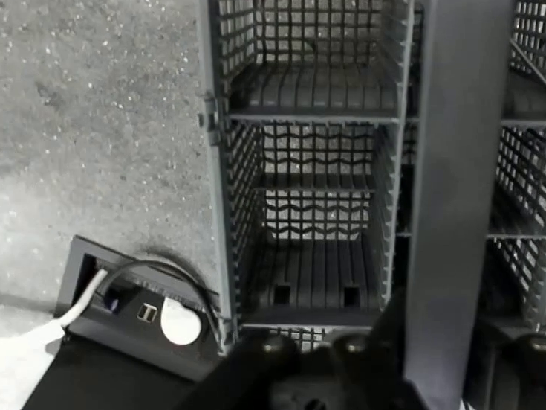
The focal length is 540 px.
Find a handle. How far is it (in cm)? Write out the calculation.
Location: (454, 177)
Edges: (413, 211), (489, 216)
Size in pixels = √((489 - 413)² + (216 - 211)²) = 76 px
True size ≈ 1.8 cm
Depth = focal length · true size / size in pixels = 540 · 1.8 / 76 = 12.8 cm
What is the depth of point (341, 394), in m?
0.106
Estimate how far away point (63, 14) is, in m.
0.384
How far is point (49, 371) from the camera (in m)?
0.498
